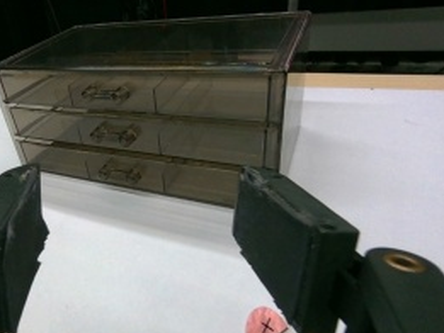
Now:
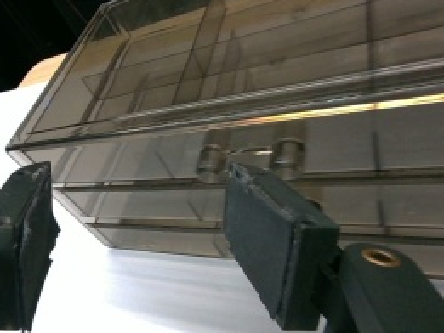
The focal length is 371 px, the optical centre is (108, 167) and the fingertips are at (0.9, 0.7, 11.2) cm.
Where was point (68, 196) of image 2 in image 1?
[13, 116]
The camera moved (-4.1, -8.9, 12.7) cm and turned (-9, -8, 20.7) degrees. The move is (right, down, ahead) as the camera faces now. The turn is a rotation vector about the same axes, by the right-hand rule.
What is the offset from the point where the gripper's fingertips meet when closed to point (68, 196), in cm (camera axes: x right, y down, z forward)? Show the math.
In image 1: (13, 116)
Lens distortion: small
Without the rotation = (13, 116) rotated by (9, 8, -20.7) degrees = (42, 87)
Parallax in y = 87 − 196 = -109 px
Pixels from centre = 87 − 167 = -80 px
Depth = (focal length × move down − pixels from centre × move ahead) ÷ parallax = (371 × (-8.9) − (-80) × 12.7) ÷ (-109) = (-3301.9 − (-1016)) ÷ (-109) = -2285.9 ÷ (-109) = 21.0 cm
Right of the camera = (x − centre x) × depth ÷ focal length = (68 − 108) × 21.0 ÷ 371 = -2.3 cm
Down from the camera = (y − centre y) × depth ÷ focal length = (196 − 167) × 21.0 ÷ 371 = 1.6 cm
Offset = (right, down, depth) − fingertips = (-2.3, 1.6, 21.0) − (0.9, 0.7, 11.2) = (-3.2, 0.9, 9.8) cm
Between the fingers? no
